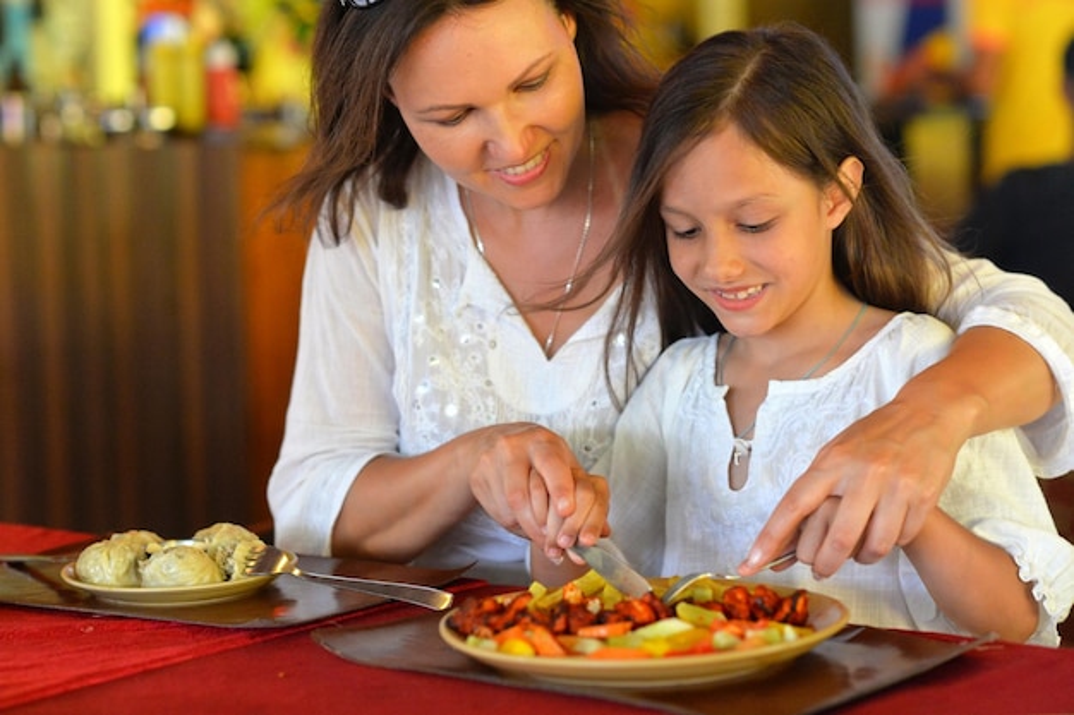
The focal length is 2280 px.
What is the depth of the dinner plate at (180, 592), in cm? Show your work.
Edge pixels: (59, 571), (267, 584)
True size: about 17.3 cm
Apparent size = sqrt((267 - 59)^2 + (584 - 571)^2) = 208 px
Distance from the camera = focal length * true size / apparent size = 2280 * 17.3 / 208 = 189.6 cm
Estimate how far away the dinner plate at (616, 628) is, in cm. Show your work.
Edge pixels: (443, 615), (833, 635)
True size: about 27.0 cm
Apparent size = sqrt((833 - 443)^2 + (635 - 615)^2) = 391 px
Distance from the camera = focal length * true size / apparent size = 2280 * 27.0 / 391 = 157.4 cm
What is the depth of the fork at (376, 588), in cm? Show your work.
Edge pixels: (249, 560), (454, 600)
True size: about 17.6 cm
Apparent size = sqrt((454 - 249)^2 + (600 - 560)^2) = 209 px
Distance from the camera = focal length * true size / apparent size = 2280 * 17.6 / 209 = 192.0 cm
